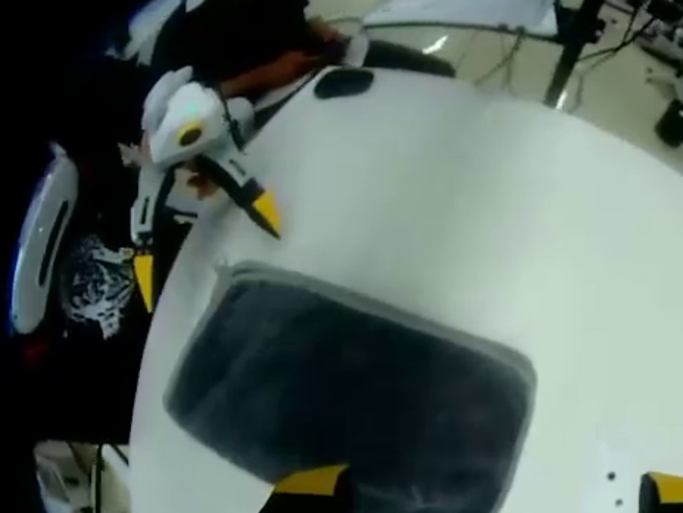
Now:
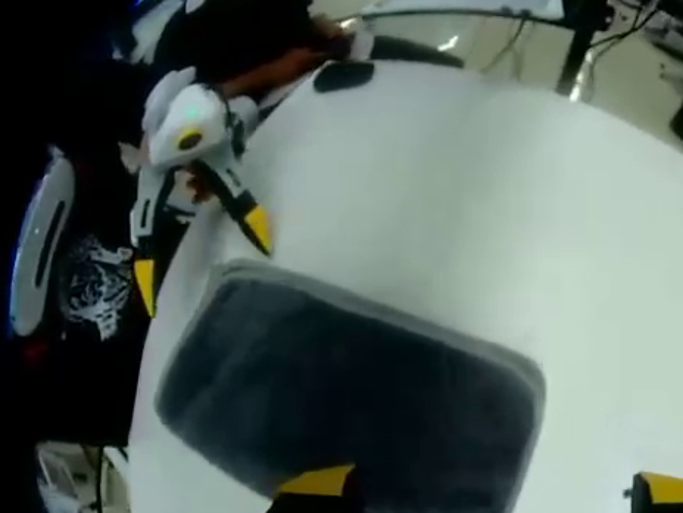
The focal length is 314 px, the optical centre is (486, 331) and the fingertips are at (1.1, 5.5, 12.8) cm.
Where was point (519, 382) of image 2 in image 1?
[512, 376]
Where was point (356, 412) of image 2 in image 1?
[364, 404]
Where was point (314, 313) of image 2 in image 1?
[325, 312]
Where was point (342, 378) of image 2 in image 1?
[351, 372]
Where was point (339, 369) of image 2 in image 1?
[348, 364]
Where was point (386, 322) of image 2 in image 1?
[392, 320]
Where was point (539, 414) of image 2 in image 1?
[531, 406]
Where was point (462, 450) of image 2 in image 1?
[461, 438]
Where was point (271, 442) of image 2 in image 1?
[283, 436]
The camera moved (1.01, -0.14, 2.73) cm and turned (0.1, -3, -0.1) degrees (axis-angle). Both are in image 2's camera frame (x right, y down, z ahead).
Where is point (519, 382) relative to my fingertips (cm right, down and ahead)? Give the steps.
In image 1: (512, 376)
Lens distortion: too large to triangulate
Depth by eye: about 22.7 cm
Right of the camera = (x - centre x) * depth / focal length = (519 - 486) * 22.7 / 314 = 2.4 cm
Down from the camera = (y - centre y) * depth / focal length = (382 - 331) * 22.7 / 314 = 3.7 cm
From the fingertips = (right, down, depth) - fingertips = (2.4, 3.7, 22.7) - (1.1, 5.5, 12.8) = (1.3, -1.8, 9.9) cm
If I closed now, would that point be between the fingertips? no
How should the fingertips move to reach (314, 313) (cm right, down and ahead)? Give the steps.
In image 1: (325, 312)
Lens distortion: noticeable, but triangulation still works here
With the camera's turn undone = (325, 312) rotated by (-0.1, 3, 0.1) degrees = (345, 313)
Disparity in x = 345 - 314 = 31 px
Pixels from centre = 345 - 486 = -141 px
Depth = (focal length * move right - pixels from centre * move ahead) / disparity = (314 * 1.01 - (-141) * 2.73) / 31 = (317.14 - (-384.93)) / 31 = 702.07 / 31 = 22.6 cm
Right of the camera: about -13.9 cm
Down from the camera: about -1.5 cm
From the fingertips = (right, down, depth) - fingertips = (-13.9, -1.5, 22.6) - (1.1, 5.5, 12.8) = (-15.0, -7.0, 9.8) cm
If I closed now, would that point be between the fingertips? no
